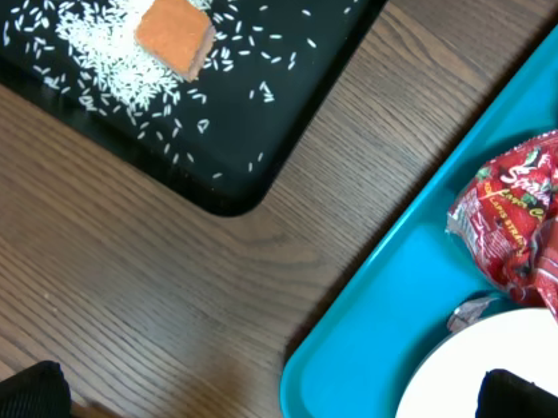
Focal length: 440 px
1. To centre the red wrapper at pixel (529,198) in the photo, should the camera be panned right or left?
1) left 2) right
2) right
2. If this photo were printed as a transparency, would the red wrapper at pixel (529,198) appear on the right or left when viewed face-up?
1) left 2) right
2) right
